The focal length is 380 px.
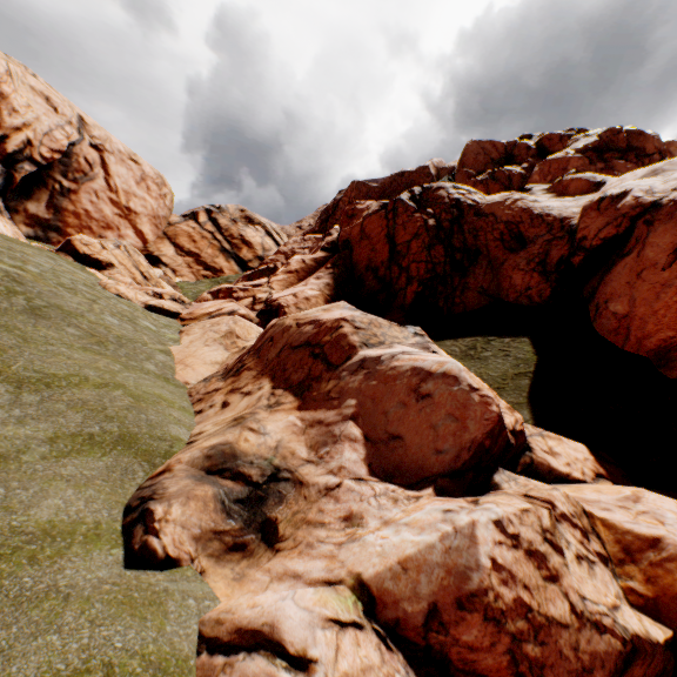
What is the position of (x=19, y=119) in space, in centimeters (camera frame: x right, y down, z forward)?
(-2719, -1860, 3152)

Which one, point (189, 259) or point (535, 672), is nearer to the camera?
point (535, 672)

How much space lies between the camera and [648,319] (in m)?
18.2

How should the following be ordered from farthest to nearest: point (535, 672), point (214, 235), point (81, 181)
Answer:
point (214, 235), point (81, 181), point (535, 672)

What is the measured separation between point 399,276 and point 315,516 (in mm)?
25036

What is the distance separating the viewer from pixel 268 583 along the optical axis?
24.4 feet

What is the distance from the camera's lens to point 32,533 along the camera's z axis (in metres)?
6.76

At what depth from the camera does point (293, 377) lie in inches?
522

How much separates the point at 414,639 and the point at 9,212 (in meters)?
45.4

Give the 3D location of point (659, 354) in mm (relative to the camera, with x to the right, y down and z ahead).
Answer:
(14581, 751, 17636)

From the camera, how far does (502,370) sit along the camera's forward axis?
68.4 ft

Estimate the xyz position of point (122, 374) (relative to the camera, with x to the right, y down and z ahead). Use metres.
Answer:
(-8.07, 1.35, 13.72)

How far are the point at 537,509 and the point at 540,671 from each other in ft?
9.29

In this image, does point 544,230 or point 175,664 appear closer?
point 175,664

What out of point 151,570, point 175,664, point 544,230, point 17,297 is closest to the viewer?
point 175,664

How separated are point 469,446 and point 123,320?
17.9 metres

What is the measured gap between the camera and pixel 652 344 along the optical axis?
17958 mm

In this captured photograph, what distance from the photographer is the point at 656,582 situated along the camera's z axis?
892cm

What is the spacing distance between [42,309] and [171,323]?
387 inches

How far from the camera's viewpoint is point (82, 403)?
10.8m

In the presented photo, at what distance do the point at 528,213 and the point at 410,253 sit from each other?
29.8 ft

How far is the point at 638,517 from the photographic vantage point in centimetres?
1013

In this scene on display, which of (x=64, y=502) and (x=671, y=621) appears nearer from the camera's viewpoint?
(x=64, y=502)
